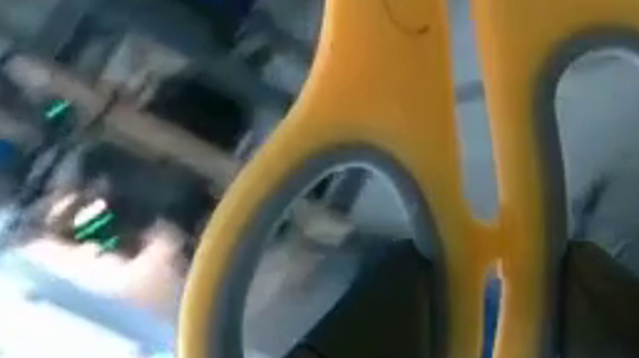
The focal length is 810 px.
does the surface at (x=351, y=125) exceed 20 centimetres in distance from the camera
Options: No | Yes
No

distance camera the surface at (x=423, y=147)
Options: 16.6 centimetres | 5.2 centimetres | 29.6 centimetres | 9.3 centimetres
9.3 centimetres

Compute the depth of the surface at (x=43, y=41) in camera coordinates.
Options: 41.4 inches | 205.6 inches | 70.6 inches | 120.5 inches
120.5 inches

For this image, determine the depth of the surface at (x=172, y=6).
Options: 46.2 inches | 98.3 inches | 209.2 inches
98.3 inches

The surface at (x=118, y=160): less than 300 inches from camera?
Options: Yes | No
Yes

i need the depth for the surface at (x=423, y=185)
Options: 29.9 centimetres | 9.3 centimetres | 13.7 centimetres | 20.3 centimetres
9.3 centimetres

